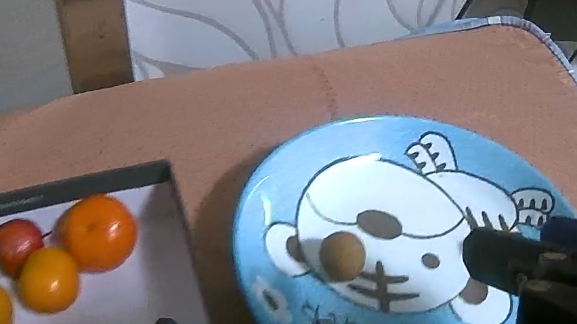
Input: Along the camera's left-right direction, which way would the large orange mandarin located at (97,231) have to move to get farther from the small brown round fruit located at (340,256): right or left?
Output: left
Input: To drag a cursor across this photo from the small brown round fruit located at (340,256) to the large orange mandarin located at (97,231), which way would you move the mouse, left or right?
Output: left
